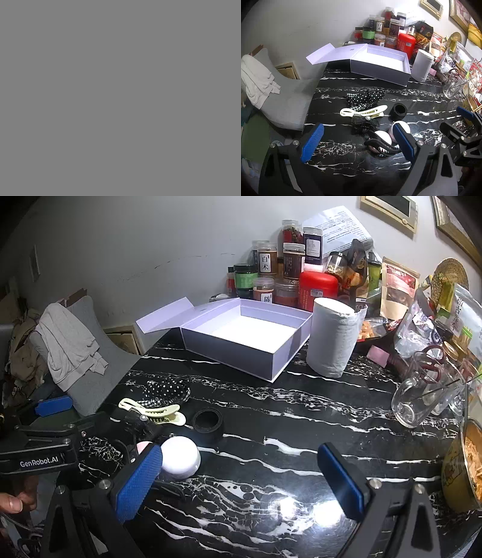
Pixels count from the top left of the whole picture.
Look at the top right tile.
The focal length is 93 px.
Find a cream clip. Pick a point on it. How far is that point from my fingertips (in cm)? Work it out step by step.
Where the fingertips would meet: at (358, 120), depth ≈ 13.1 cm
Cream clip: at (364, 112), depth ≈ 22.0 cm
Ahead = object depth - fingertip depth = 22.0 - 13.1 = 8.9 cm
Right of the fingertips ≈ 1.6 cm
Down from the fingertips ≈ 0.3 cm
Distance = √(ahead² + right² + down²) = √(8.9² + 1.6² + 0.3²) = 9.0 cm
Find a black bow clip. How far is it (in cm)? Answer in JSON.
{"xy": [363, 122], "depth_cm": 19.3}
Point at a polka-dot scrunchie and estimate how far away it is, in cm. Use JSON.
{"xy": [367, 97], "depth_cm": 26.7}
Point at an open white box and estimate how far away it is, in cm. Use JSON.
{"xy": [385, 63], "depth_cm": 41.7}
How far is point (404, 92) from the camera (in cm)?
29.9
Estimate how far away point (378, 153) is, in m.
0.17
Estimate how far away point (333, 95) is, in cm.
28.7
